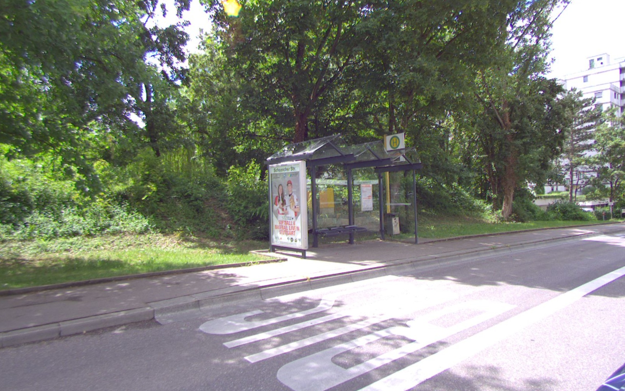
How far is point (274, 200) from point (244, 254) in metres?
1.65

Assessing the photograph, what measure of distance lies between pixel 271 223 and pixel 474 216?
17182 mm

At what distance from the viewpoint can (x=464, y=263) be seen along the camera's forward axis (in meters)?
9.05

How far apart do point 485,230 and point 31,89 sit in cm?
1539

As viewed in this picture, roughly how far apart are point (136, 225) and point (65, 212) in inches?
77.5

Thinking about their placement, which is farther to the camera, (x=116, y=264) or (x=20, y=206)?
(x=20, y=206)

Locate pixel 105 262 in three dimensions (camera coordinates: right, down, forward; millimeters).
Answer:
(-4291, 1324, 7854)

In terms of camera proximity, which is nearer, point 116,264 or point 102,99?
point 102,99

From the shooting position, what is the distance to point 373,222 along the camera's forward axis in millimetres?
15954

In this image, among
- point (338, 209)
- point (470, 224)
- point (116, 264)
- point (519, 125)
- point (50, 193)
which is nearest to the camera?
point (116, 264)

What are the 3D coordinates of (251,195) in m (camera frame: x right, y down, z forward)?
(-2.25, 0.01, 14.14)

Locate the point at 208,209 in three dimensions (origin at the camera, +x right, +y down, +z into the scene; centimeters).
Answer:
(-380, 47, 1392)

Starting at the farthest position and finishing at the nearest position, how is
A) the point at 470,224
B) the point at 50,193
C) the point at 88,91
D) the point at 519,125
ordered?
1. the point at 519,125
2. the point at 470,224
3. the point at 50,193
4. the point at 88,91

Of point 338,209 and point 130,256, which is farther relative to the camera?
point 338,209

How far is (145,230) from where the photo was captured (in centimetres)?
1154

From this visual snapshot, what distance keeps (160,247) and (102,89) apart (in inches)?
229

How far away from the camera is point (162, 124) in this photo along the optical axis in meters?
19.0

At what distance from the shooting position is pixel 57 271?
6.98 m

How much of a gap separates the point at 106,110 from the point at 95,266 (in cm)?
1049

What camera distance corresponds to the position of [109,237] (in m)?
10.7

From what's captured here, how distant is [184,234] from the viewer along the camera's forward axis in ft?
39.4

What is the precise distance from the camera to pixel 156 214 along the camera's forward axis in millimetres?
12570

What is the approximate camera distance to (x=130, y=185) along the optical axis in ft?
42.0
